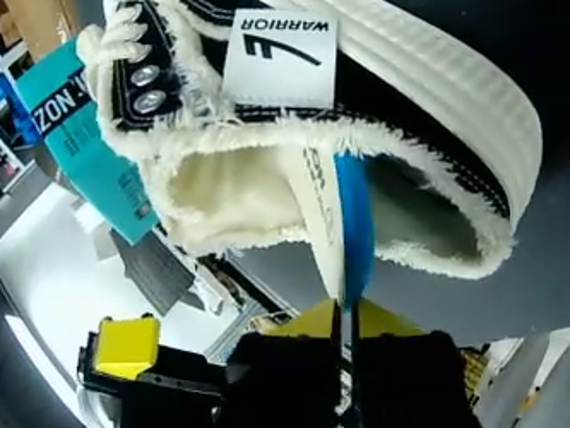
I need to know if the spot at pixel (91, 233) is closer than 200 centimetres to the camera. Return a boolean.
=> false
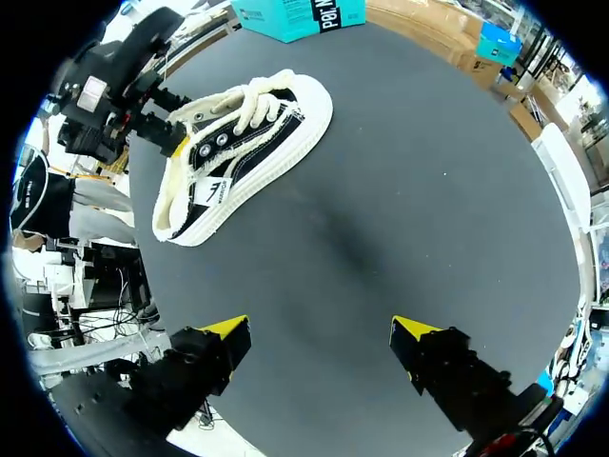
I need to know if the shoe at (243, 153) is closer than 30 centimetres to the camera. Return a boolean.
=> true
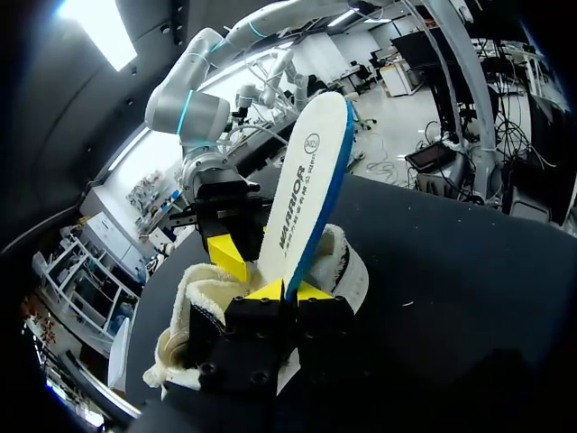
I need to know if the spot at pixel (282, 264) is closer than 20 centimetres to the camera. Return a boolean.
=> true
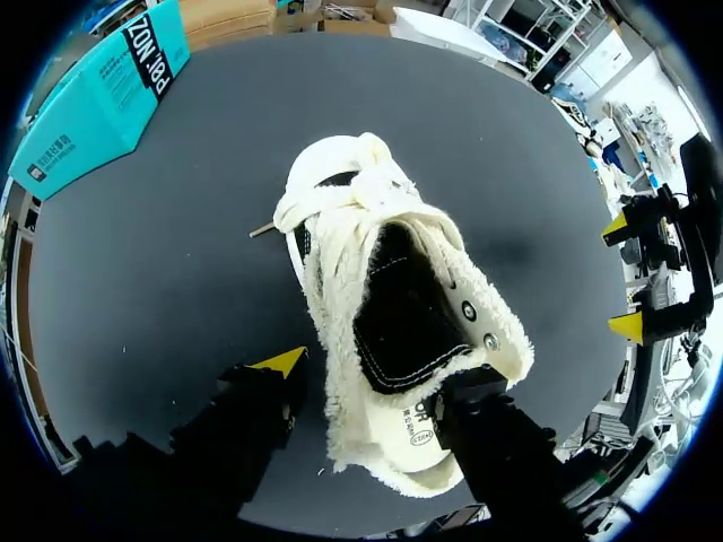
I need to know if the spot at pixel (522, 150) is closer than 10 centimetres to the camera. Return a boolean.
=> false
